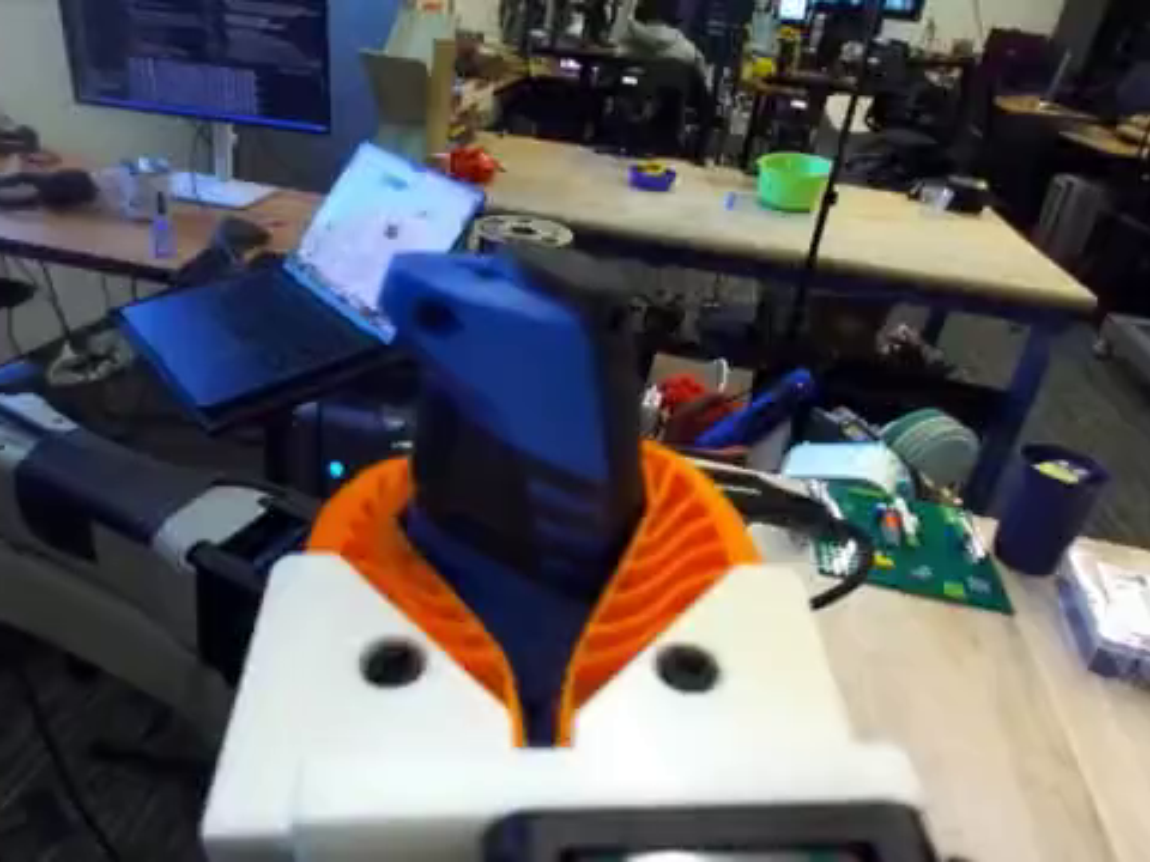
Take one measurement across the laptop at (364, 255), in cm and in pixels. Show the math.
Actual span ≈ 42.3 cm
Opposite edges: (171, 389), (469, 184)
Span in the image = √((469 - 171)² + (389 - 184)²) = 362 px
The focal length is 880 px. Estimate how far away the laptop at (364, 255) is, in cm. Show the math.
Distance = focal length · actual span / span in the image = 880 · 42.3 / 362 = 102.8 cm
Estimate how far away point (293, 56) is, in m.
1.752
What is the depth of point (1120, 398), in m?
3.489
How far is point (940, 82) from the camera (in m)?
6.438
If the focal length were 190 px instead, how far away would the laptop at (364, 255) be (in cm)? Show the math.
Distance = focal length · actual span / span in the image = 190 · 42.3 / 362 = 22.2 cm
